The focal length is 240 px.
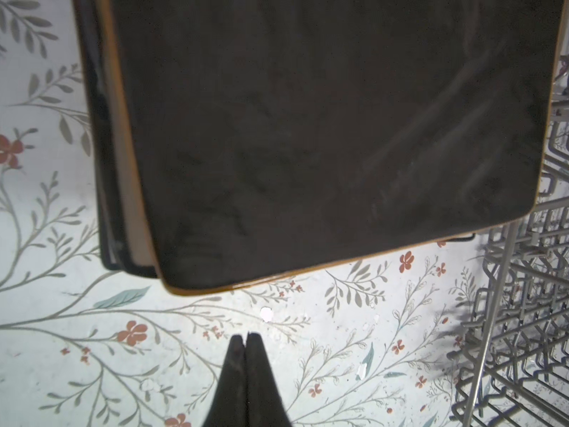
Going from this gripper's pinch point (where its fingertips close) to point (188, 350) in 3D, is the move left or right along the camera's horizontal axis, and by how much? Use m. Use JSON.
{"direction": "left", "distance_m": 0.047}

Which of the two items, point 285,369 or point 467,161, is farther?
point 285,369

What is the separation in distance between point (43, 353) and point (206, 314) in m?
0.088

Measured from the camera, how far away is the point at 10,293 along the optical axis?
0.099 metres

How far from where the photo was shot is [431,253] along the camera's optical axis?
0.745ft

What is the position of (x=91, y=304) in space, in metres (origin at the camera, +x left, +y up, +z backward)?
(0.106, -0.047, -0.116)

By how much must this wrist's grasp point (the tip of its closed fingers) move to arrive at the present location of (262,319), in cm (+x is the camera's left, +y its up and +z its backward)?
(0.1, -1.9, -7.4)

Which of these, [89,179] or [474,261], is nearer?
[89,179]

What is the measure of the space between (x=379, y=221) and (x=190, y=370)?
0.145 m

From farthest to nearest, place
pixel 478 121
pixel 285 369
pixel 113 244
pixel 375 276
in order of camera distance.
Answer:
pixel 375 276 > pixel 285 369 > pixel 478 121 > pixel 113 244

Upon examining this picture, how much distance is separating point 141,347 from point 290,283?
10.1 cm

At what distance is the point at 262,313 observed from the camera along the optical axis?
16.6cm

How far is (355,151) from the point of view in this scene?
11.2 cm

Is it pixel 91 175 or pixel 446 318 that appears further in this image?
pixel 446 318

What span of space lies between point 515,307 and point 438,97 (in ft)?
0.912

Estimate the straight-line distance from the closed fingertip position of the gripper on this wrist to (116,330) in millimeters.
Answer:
88

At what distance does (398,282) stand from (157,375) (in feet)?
0.637

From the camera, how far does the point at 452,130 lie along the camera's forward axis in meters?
0.131

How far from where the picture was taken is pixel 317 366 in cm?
19.9

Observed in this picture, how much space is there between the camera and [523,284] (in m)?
0.290

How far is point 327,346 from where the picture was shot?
19.9cm

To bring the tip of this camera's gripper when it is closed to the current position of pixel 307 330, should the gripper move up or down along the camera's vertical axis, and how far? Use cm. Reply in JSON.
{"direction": "down", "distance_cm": 3.3}

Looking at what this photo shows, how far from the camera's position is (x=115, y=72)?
6.0 cm

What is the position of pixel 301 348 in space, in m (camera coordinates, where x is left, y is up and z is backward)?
(-0.011, -0.097, -0.188)

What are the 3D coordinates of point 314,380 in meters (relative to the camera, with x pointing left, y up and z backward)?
(-0.022, -0.127, -0.201)

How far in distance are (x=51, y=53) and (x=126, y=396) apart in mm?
179

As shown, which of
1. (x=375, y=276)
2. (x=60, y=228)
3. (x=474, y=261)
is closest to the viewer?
(x=60, y=228)
